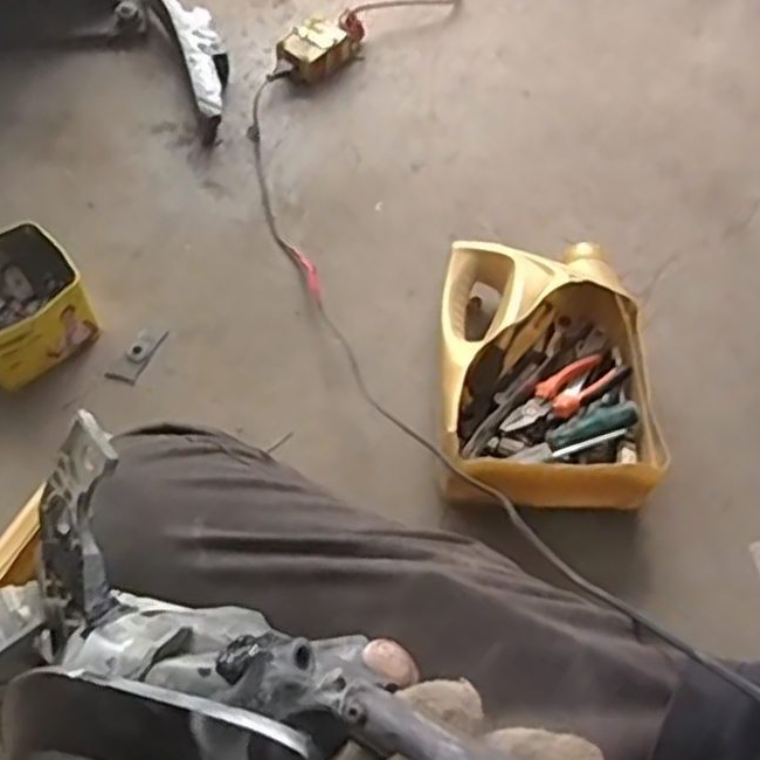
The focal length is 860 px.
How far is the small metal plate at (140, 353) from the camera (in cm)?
94.1
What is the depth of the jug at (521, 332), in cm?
88.6
